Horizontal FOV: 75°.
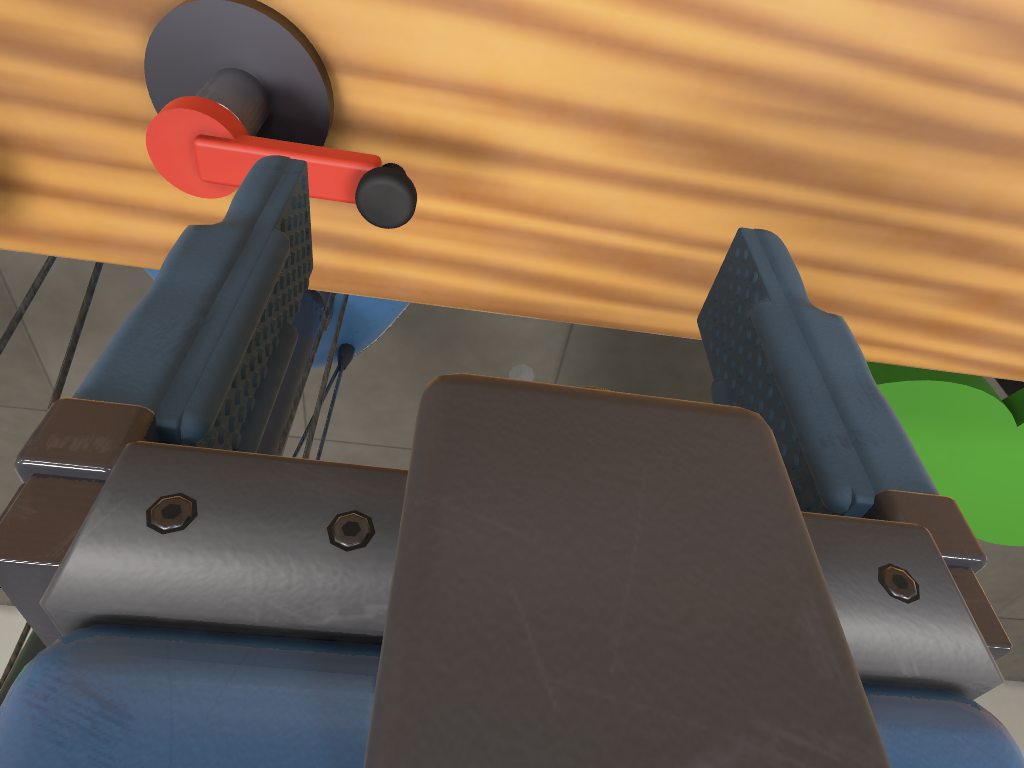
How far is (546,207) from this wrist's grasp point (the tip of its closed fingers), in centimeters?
27.5

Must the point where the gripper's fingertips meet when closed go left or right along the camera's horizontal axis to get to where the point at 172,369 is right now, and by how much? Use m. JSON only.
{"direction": "left", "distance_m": 0.049}

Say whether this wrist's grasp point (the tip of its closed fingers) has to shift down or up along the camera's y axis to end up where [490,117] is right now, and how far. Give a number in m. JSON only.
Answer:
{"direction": "up", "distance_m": 0.120}

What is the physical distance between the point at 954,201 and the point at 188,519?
18.94 inches

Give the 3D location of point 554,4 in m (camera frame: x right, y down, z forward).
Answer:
(0.022, -0.193, 0.338)

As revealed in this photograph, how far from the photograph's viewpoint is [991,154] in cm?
39.3

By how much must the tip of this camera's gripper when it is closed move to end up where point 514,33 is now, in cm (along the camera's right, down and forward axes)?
(-0.1, -15.1, 19.3)

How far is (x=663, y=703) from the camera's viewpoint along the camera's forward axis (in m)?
0.040

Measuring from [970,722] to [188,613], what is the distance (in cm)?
7.5

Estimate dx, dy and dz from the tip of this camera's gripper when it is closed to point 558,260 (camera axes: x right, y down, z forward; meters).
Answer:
(0.029, -0.051, 0.290)

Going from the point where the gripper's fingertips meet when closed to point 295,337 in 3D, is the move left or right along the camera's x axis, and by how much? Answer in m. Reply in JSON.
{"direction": "left", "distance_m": 0.046}

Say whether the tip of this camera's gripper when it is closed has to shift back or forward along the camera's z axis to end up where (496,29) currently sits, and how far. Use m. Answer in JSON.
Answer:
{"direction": "forward", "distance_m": 0.192}

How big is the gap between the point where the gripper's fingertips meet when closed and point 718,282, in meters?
0.047

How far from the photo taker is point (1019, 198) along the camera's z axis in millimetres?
413

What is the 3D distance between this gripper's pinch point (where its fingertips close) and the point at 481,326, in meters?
1.327

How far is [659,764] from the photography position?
0.122ft

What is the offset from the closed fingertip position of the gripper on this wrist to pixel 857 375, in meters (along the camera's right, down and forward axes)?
(0.059, 0.030, -0.038)

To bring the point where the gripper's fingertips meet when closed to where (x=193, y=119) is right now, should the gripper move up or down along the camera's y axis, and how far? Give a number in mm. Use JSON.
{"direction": "up", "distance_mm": 87}

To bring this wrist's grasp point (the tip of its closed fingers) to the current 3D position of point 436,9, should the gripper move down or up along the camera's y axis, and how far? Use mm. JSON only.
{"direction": "up", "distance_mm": 159}

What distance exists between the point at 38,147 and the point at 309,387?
124.6cm
